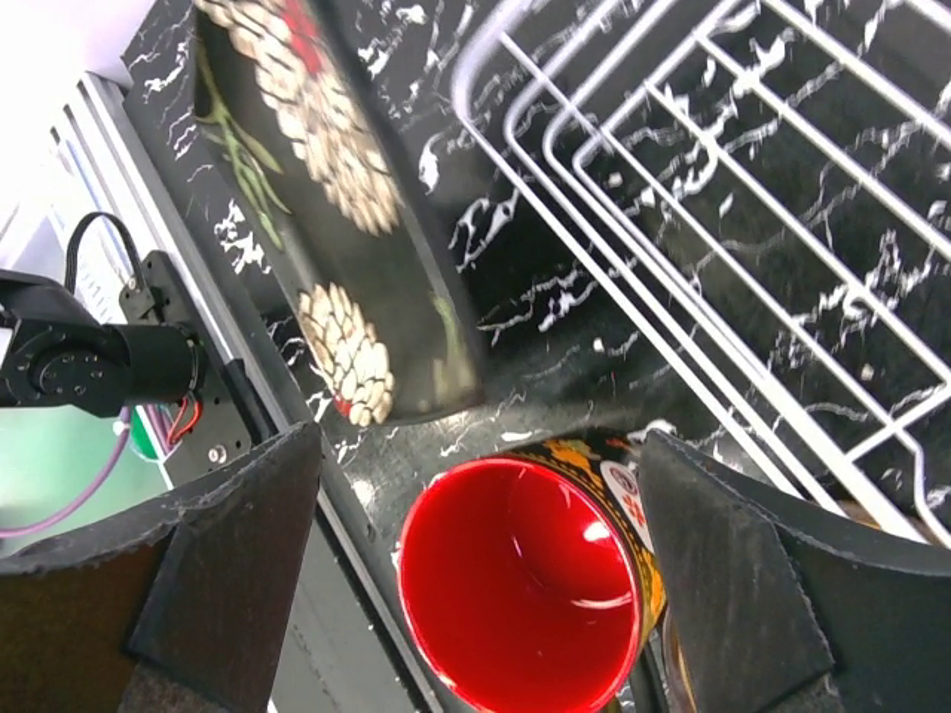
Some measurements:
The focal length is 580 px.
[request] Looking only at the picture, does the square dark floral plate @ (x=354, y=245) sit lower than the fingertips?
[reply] no
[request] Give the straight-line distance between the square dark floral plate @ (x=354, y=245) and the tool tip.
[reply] 119 mm
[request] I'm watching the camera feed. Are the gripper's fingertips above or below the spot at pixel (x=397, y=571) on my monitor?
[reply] above
